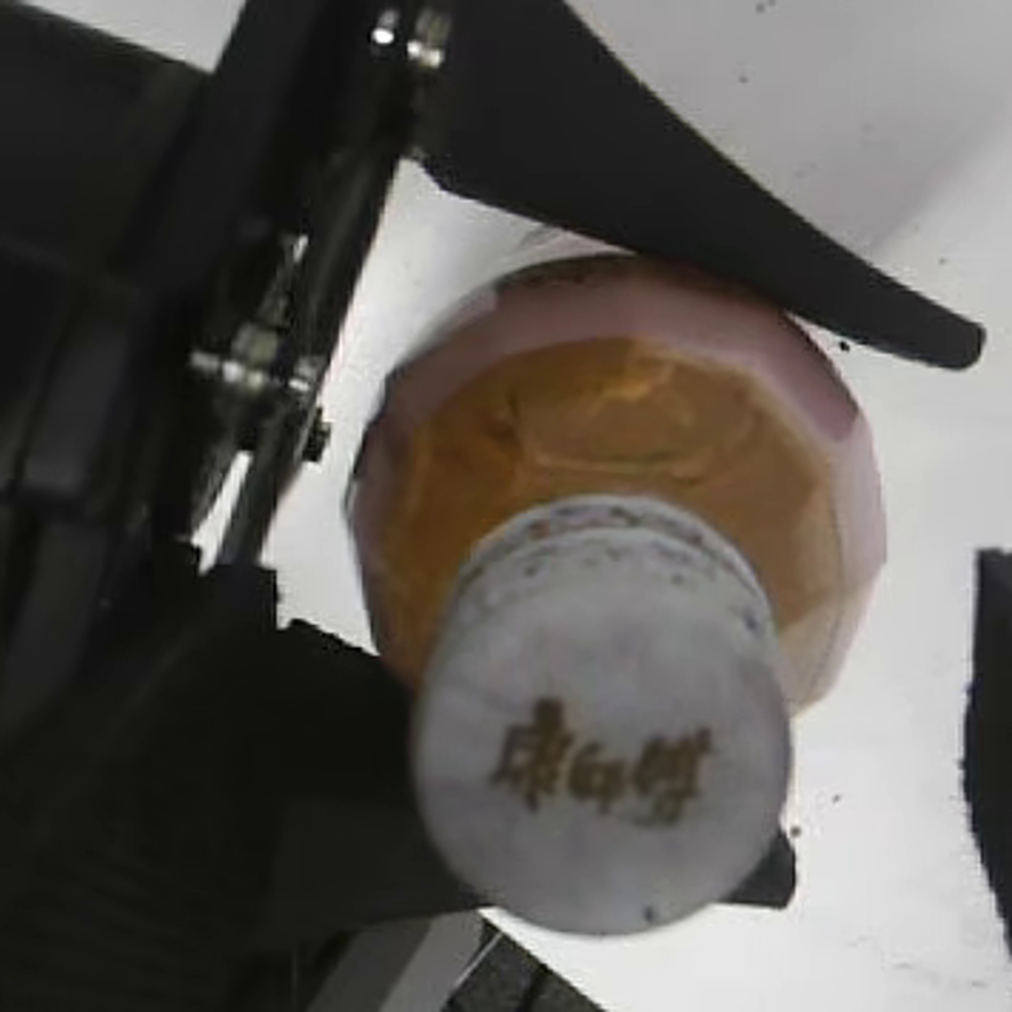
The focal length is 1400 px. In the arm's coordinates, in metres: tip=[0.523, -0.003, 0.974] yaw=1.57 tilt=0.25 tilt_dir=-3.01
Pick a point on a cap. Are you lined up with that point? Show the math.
Cap: pixel (600, 728)
Spot straight below the gripper: (634, 668)
Error right in the picture ≈ -0.002 m
Error up in the picture ≈ 0.004 m
Picture right, in the arm's axes = (cos(yaw), sin(yaw)) = (cos(1.57), sin(1.57)) = (0.001, 1.000)
Picture up, in the arm's axes = (-sin(yaw), cos(yaw)) = (-1.000, 0.001)
Move = error right × picture right + error up × picture up = -0.002 × (0.001, 1.000) + 0.004 × (-1.000, 0.001) = (-0.004, -0.002) m
New position = tip + move = (0.523, -0.003) + (-0.004, -0.002) = (0.519, -0.005) m
Distance to move = √((-0.004)² + (-0.002)²) = 0.004 m
Lined up (within 0.02 m)? 0.004 < 0.02, so yes
